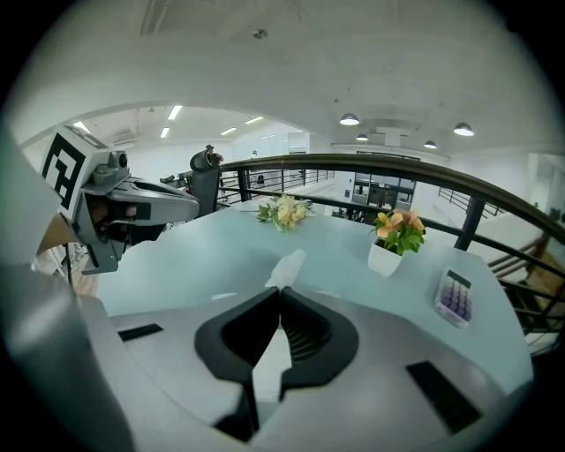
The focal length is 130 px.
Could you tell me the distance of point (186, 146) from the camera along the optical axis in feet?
13.720

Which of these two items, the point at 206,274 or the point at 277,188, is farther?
the point at 277,188

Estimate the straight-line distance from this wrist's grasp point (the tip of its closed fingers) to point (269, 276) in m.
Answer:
0.165

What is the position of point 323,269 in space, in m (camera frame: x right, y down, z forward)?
(0.086, 0.100, 0.275)

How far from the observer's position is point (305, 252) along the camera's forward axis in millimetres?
332

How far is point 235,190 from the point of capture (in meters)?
1.098

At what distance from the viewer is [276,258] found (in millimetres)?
314

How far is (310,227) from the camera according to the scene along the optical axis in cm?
46.0

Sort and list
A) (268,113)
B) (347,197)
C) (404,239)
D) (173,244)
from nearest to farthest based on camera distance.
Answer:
(404,239) < (173,244) < (268,113) < (347,197)

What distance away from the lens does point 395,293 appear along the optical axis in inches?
7.66

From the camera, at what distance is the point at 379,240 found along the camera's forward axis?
0.844ft

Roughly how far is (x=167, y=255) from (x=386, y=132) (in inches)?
253.40

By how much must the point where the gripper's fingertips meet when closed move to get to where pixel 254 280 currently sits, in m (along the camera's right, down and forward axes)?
(-0.052, 0.061, 0.145)

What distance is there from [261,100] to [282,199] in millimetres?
3292

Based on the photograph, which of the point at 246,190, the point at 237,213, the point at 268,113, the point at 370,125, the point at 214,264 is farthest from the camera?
the point at 370,125

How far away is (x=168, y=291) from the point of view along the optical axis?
205 mm

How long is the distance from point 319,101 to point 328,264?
4.860 m

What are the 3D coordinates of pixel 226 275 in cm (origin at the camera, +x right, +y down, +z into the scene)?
(-12.3, 11.2, 26.1)

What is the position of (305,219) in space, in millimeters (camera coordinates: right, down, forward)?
(87, -17, 522)

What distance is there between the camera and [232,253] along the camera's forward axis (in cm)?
33.1

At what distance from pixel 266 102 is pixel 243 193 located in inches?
115.13

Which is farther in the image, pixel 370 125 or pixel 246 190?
pixel 370 125

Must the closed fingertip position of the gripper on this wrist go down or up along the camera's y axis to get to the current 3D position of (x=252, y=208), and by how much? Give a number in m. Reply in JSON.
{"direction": "up", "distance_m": 0.127}

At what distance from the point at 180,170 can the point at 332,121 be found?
6161 millimetres

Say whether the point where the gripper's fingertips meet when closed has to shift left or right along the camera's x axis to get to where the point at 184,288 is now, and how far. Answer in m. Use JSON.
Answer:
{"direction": "left", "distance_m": 0.198}

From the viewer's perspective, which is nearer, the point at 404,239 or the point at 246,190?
the point at 404,239

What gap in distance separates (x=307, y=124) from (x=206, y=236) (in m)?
4.845
